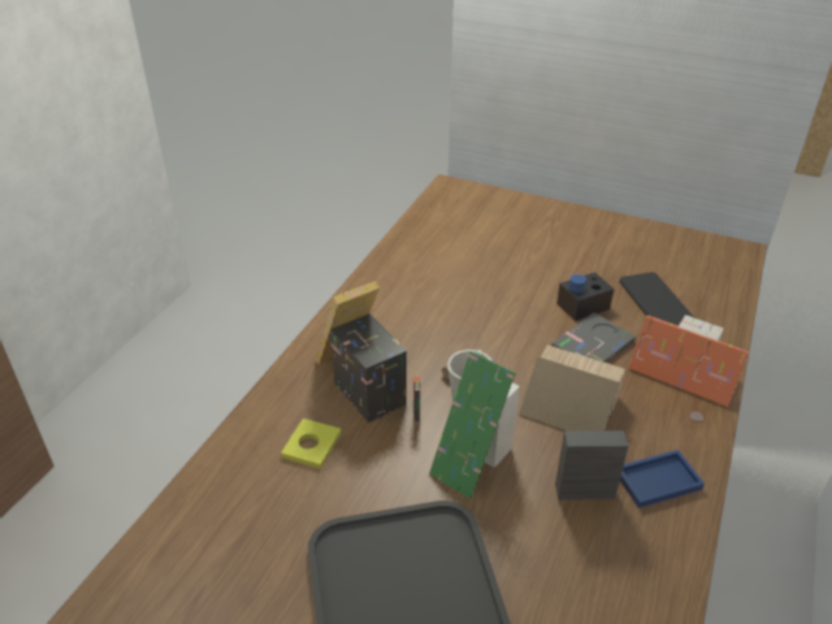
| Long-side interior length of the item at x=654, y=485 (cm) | 8.6 cm |
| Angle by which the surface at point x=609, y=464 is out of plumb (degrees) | 0° |
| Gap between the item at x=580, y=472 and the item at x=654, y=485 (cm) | 1.3 cm |
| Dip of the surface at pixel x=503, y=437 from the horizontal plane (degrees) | 90° |
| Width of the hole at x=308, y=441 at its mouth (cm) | 2.9 cm |
